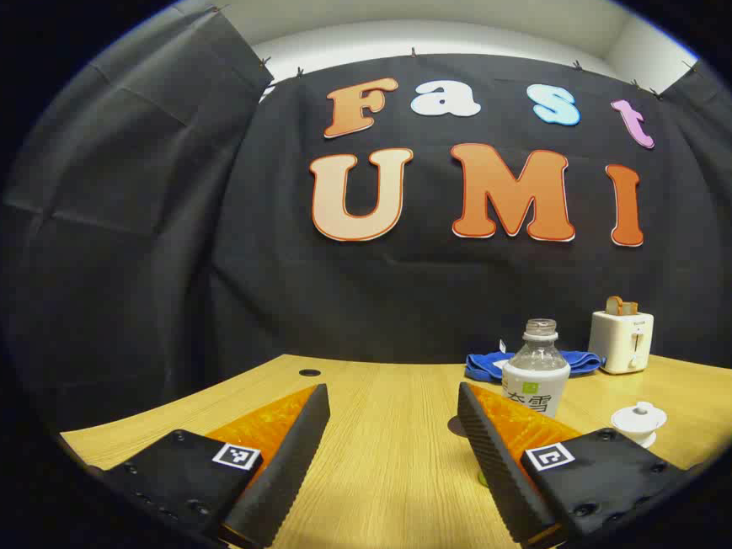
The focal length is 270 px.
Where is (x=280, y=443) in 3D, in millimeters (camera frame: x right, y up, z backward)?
(-37, -78, -86)

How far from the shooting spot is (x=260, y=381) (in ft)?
1.808

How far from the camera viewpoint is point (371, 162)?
771mm

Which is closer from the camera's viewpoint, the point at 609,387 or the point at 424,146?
the point at 609,387

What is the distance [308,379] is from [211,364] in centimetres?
44.8

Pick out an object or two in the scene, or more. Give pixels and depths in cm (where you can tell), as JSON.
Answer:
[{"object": "small white lidded teacup", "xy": [639, 423]}, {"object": "light wooden table", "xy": [393, 435], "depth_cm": 34.5}, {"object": "white label", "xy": [536, 370], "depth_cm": 17.4}]

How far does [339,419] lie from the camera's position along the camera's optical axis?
0.399 meters

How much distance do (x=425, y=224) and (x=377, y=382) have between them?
49.1 cm

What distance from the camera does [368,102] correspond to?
803mm

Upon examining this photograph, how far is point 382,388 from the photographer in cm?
55.7

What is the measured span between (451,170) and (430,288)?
1.318 ft

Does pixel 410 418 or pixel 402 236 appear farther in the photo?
pixel 402 236

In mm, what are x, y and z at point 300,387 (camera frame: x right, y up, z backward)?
(-150, -280, -534)

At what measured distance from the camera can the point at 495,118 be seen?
0.696m

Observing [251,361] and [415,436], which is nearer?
[415,436]

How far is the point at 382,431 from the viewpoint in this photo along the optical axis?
0.360 metres

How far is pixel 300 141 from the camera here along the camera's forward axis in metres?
0.824

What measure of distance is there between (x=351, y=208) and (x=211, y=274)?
536 mm
